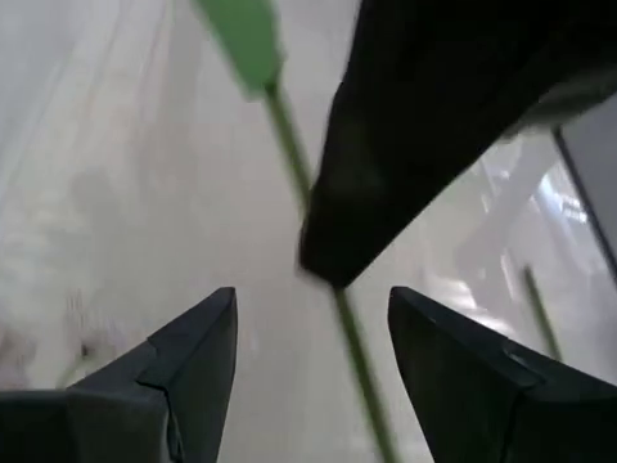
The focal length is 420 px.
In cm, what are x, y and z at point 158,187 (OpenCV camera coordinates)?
(-6.8, -2.0, 18.5)

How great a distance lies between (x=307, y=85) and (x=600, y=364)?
26.3 centimetres

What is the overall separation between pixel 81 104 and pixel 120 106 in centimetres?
1.7

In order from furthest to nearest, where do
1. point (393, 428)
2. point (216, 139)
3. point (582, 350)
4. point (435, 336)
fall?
point (582, 350) → point (216, 139) → point (393, 428) → point (435, 336)

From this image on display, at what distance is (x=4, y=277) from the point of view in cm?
13.8

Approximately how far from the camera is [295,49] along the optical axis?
285 mm

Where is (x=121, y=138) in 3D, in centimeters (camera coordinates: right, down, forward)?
(-8.7, -4.3, 18.7)

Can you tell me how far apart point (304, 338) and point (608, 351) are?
23.3 cm

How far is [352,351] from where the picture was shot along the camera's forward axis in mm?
195

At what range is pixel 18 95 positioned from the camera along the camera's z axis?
0.171 metres

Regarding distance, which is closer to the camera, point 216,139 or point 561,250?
point 216,139

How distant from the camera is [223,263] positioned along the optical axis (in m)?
0.183

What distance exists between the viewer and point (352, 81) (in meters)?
0.087

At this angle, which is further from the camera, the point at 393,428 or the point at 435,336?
the point at 393,428

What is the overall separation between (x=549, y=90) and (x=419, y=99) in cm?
2.5

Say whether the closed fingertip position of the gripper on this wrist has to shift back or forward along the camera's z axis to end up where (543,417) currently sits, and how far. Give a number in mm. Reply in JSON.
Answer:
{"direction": "back", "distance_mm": 54}

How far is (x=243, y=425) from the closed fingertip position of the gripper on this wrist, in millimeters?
75

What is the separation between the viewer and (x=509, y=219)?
1.025ft

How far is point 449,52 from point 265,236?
0.132m

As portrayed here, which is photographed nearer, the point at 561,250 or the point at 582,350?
the point at 582,350

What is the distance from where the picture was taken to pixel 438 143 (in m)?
0.090

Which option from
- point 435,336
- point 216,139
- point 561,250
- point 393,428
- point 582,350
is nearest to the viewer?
point 435,336

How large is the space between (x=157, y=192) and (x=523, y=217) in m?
0.267

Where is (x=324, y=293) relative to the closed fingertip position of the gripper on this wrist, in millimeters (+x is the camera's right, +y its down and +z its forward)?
(6, 10, 92)

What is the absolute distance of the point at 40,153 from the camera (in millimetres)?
164

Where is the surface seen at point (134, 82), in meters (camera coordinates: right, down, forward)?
(-0.089, -0.076, 0.205)

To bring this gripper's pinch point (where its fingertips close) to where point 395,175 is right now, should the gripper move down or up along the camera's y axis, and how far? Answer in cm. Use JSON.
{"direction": "up", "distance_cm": 3.2}
